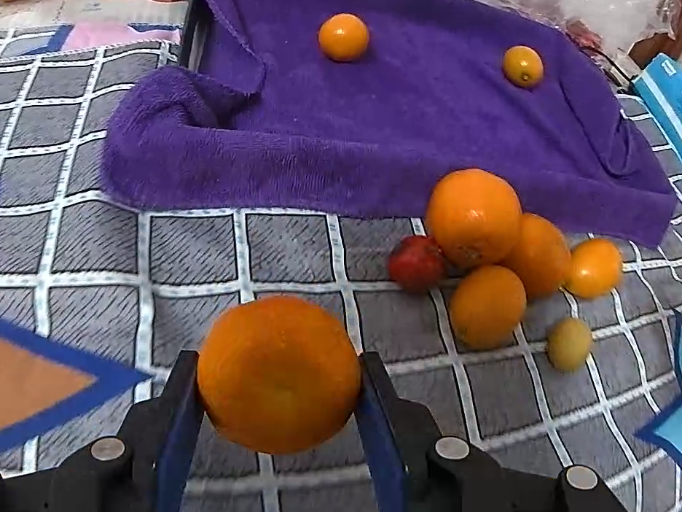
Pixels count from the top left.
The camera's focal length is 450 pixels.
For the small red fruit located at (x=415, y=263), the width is 2 cm.
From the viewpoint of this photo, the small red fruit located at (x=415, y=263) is 18 cm away.
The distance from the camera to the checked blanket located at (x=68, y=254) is 17 cm.
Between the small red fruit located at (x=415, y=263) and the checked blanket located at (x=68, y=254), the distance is 14 cm.
